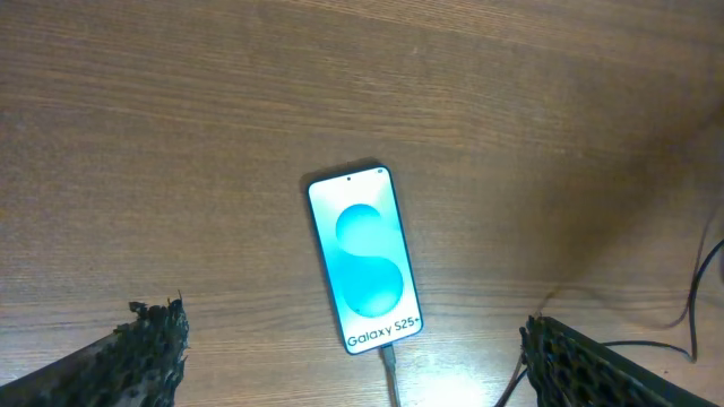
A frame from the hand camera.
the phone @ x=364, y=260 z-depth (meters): 0.321
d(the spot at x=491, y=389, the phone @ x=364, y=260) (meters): 0.198
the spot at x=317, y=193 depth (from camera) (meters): 0.308
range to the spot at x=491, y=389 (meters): 0.373
